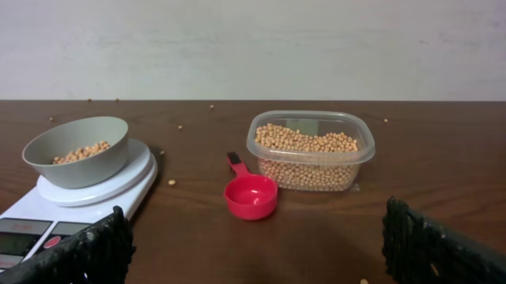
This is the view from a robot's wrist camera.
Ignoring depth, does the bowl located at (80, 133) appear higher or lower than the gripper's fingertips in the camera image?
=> higher
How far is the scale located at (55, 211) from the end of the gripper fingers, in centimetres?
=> 31.5 cm
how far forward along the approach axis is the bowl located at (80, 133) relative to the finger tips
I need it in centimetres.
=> 26.8 cm
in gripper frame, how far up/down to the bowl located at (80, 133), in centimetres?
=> 7.4 cm down
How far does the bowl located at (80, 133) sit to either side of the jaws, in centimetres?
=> 25.0 cm left
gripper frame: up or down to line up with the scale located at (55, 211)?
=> down
